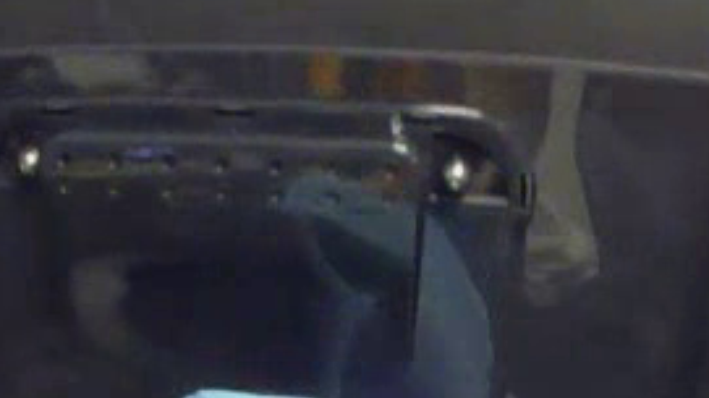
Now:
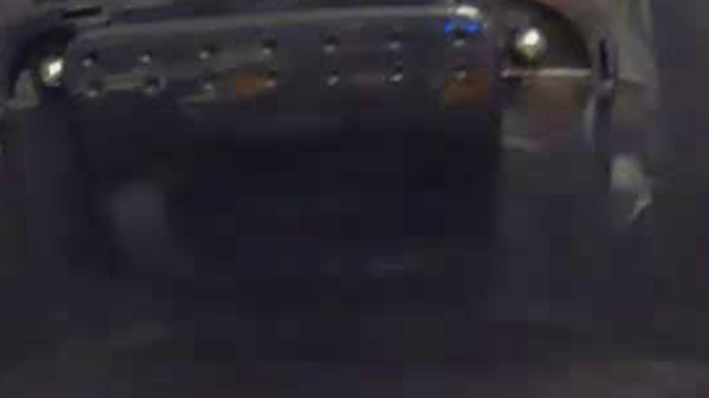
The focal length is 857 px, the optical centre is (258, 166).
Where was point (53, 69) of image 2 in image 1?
[29, 158]
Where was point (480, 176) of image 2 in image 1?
[401, 276]
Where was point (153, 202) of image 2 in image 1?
[111, 276]
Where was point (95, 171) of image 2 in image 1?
[61, 242]
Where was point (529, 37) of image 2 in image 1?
[455, 159]
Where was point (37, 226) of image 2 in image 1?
[5, 288]
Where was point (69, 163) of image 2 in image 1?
[37, 236]
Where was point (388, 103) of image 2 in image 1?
[324, 208]
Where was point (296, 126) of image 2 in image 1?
[241, 222]
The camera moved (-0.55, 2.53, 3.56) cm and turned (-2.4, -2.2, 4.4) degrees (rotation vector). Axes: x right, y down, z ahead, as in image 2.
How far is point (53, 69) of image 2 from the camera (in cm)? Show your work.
Match in image 1: (29, 158)
Lens distortion: too large to triangulate
Estimated depth ~ 28.7 cm
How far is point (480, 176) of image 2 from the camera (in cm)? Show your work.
Match in image 1: (401, 276)
Lens distortion: too large to triangulate
Estimated depth ~ 27.8 cm
